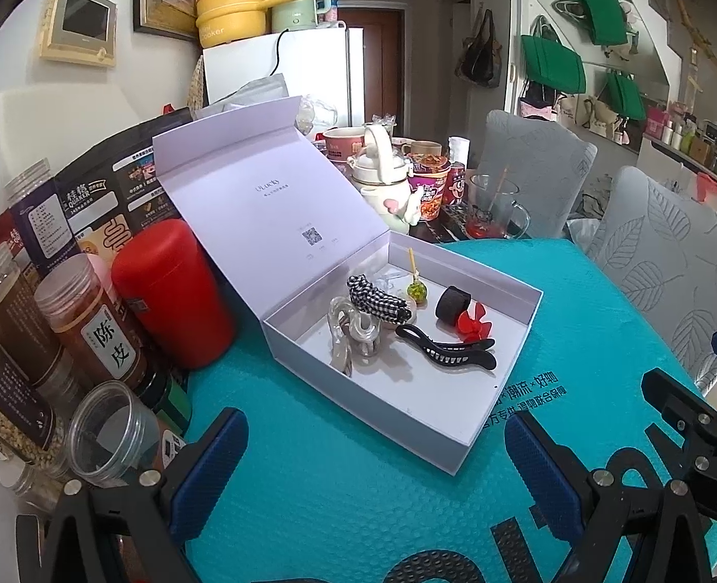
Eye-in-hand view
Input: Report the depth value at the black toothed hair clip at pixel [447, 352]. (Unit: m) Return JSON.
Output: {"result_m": 0.304}
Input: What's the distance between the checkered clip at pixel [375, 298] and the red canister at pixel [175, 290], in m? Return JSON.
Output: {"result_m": 0.197}
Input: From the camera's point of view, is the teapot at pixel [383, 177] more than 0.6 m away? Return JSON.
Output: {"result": false}
